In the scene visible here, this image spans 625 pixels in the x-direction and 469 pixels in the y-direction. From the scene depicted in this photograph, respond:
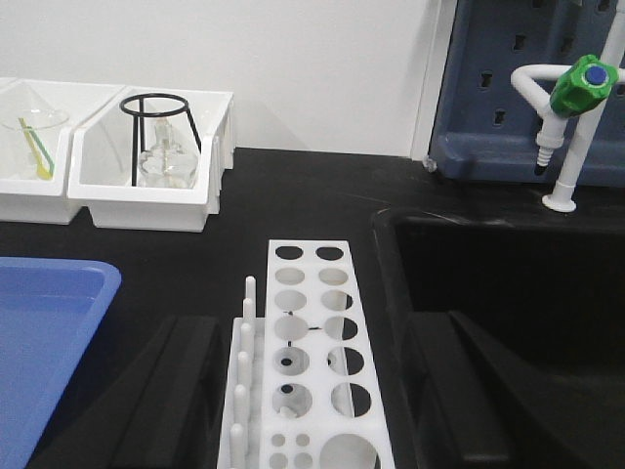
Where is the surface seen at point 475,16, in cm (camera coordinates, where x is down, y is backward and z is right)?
(-28.6, -67.6, 22.8)

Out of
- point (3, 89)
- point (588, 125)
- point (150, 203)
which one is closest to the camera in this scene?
point (150, 203)

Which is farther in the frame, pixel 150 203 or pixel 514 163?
pixel 514 163

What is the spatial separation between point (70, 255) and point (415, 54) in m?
0.553

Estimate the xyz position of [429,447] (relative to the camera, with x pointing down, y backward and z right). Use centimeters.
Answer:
(4.3, -9.3, 2.2)

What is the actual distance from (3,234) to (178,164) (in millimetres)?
215

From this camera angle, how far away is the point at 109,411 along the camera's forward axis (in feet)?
0.266

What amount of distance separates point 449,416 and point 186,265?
479 mm

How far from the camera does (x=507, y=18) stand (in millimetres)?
677

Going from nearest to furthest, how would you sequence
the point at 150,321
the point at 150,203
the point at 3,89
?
the point at 150,321, the point at 150,203, the point at 3,89

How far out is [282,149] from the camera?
0.819 meters

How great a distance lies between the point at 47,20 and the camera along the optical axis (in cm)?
72.1

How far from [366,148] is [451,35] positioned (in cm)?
21.5

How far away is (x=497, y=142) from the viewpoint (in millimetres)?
755

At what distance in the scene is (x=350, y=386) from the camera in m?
0.289

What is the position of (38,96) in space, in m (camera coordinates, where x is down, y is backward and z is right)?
(-0.182, -0.709, -0.399)

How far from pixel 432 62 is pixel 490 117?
12.7cm

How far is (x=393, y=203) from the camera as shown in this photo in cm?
67.6

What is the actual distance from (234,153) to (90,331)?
1.465 ft

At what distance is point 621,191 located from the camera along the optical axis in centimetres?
72.9

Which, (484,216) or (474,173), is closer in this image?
(484,216)

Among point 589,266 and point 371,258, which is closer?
point 371,258

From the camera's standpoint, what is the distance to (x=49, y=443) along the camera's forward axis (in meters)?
0.347
